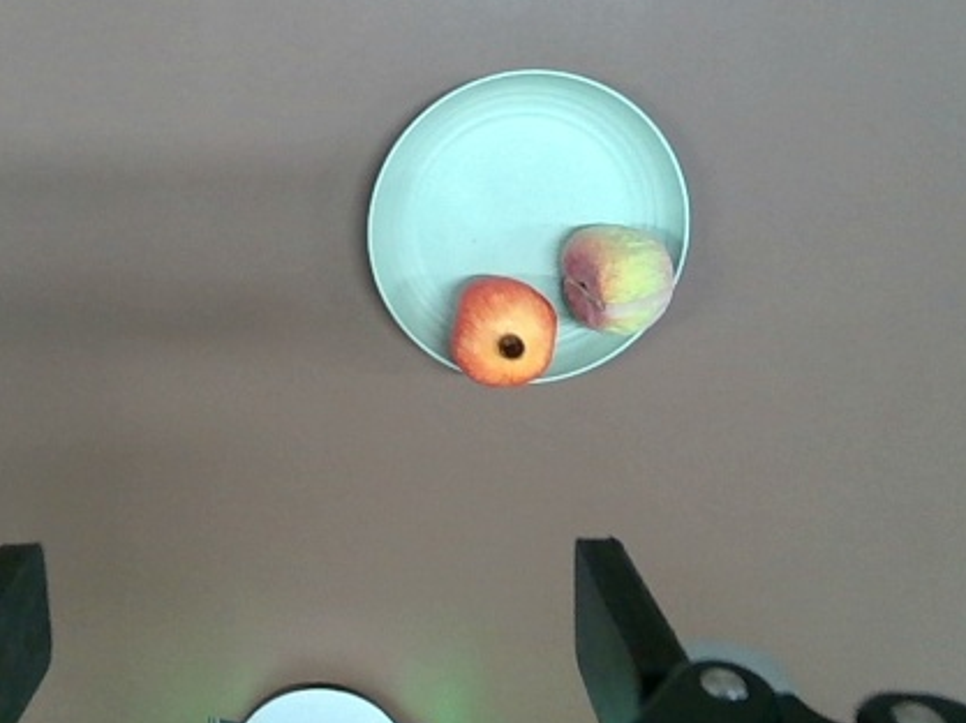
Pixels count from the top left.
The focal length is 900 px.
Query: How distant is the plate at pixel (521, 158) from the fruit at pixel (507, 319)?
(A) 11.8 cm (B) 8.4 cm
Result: (A)
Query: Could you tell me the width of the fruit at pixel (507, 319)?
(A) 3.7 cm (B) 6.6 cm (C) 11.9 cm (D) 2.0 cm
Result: (B)
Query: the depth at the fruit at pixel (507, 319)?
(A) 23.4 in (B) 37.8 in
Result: (A)
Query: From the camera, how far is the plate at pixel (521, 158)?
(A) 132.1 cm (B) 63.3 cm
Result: (B)
